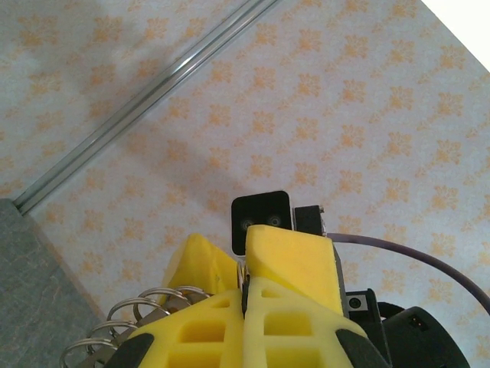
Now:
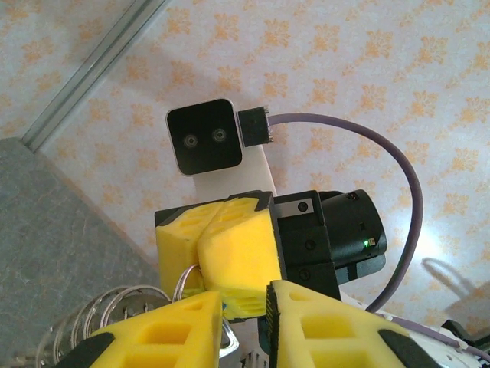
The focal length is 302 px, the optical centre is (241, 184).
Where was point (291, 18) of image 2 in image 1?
[276, 111]
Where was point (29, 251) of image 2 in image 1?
out of view
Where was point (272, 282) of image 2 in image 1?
moved
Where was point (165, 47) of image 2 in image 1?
[164, 128]
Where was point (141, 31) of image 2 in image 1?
[144, 114]
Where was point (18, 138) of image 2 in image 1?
[11, 199]
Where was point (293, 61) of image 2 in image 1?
[277, 146]
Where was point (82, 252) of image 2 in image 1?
[46, 321]
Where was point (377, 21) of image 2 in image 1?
[350, 118]
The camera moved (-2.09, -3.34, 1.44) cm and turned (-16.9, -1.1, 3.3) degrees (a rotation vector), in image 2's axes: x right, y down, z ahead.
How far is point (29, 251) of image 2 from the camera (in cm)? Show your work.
Same point in image 1: out of view, so can't triangulate
Depth: about 48.2 cm
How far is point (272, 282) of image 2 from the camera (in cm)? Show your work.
Same point in image 1: it moved, so can't triangulate
Depth: about 9.0 cm
